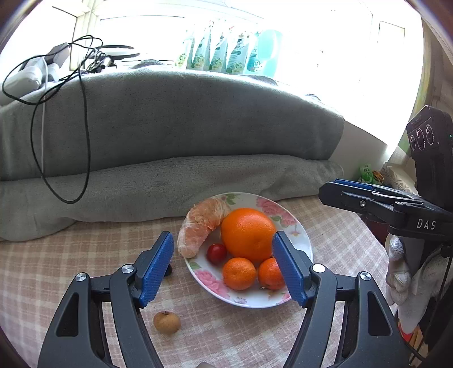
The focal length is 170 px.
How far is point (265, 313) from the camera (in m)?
0.169
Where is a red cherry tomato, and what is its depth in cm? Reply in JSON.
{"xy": [216, 253], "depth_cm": 19.9}
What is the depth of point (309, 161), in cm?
36.1
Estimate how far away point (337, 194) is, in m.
0.116
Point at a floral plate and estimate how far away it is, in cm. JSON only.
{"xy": [208, 275], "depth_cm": 17.7}
